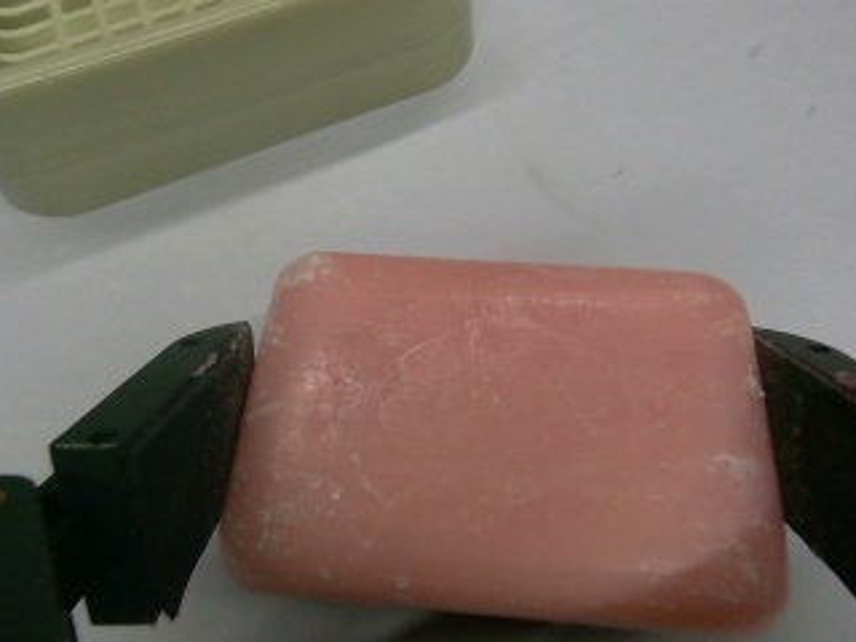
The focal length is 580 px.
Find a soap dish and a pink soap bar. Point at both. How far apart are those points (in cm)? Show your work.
Soap dish: at (94, 97), depth ≈ 11.3 cm
Pink soap bar: at (504, 461), depth ≈ 7.1 cm
Offset in the image plane ≈ 9.7 cm
Depth offset = 11.3 - 7.1 = 4.2 cm
Total distance = sqrt(offset in the image plane^2 + depth offset^2) = sqrt(9.7^2 + 4.2^2) = 10.6 cm
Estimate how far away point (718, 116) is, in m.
0.141
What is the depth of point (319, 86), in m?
0.132
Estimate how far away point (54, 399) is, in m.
0.115
